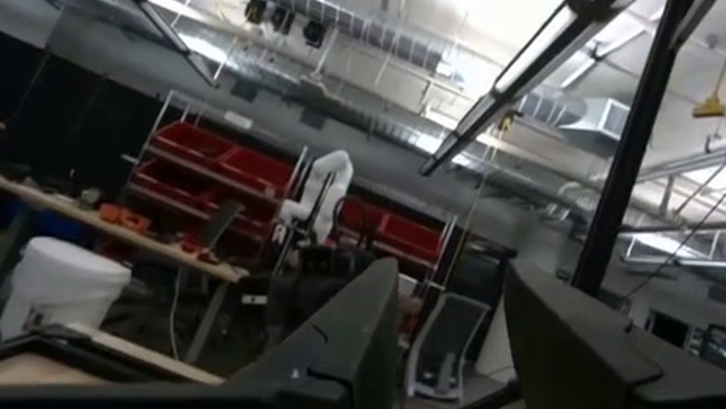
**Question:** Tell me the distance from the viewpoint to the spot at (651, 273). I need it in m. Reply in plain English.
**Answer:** Roughly 4.56 metres.

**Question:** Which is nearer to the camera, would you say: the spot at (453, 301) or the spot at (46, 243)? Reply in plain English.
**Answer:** The spot at (46, 243), I think.

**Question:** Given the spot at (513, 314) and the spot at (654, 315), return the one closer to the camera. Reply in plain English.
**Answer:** The spot at (513, 314) is closer.

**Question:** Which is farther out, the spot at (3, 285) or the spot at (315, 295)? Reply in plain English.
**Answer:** The spot at (3, 285) lies farther out.

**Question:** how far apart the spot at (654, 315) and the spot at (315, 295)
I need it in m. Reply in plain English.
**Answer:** I'd say 4.85 metres.

